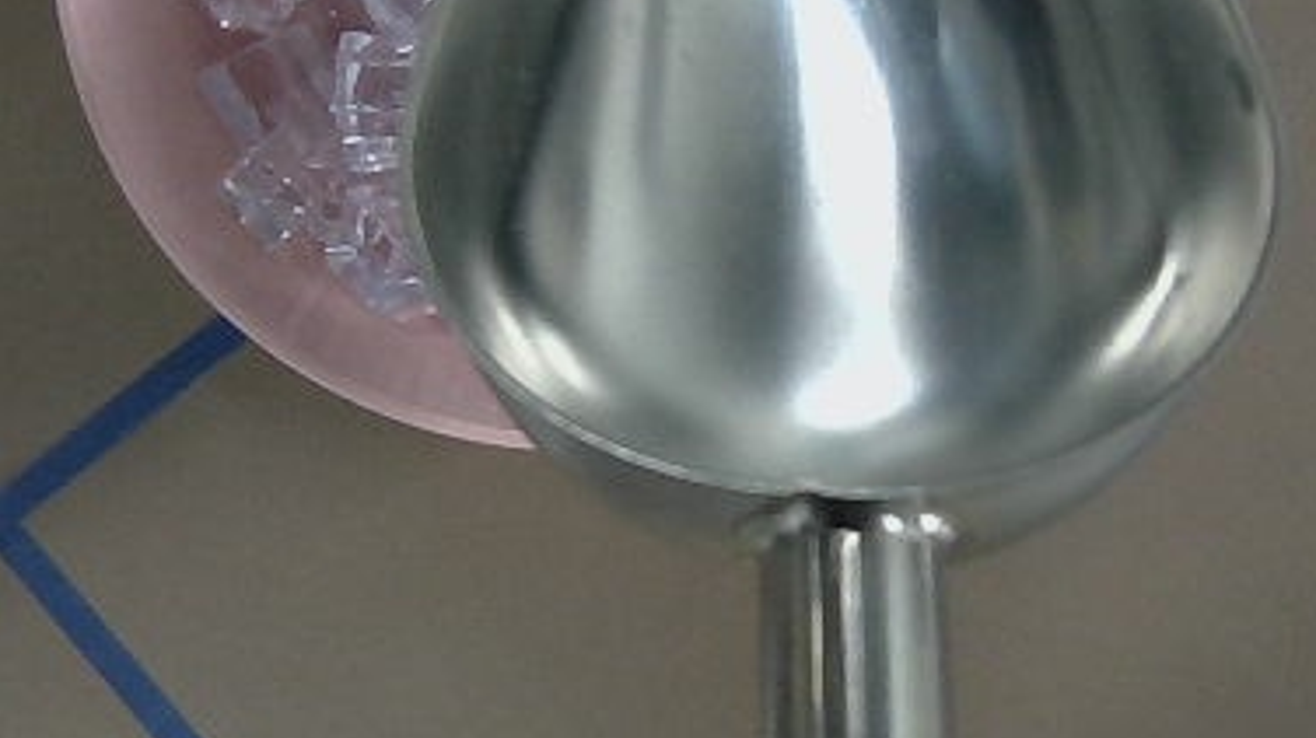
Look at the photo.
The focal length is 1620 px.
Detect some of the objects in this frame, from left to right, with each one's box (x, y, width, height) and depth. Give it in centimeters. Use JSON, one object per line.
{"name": "clear plastic ice cube", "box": [196, 24, 136, 133], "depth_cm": 35.0}
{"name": "clear plastic ice cube", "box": [220, 140, 81, 112], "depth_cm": 33.9}
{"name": "clear plastic ice cube", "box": [318, 192, 112, 126], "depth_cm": 34.9}
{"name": "clear plastic ice cube", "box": [332, 31, 81, 105], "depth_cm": 35.5}

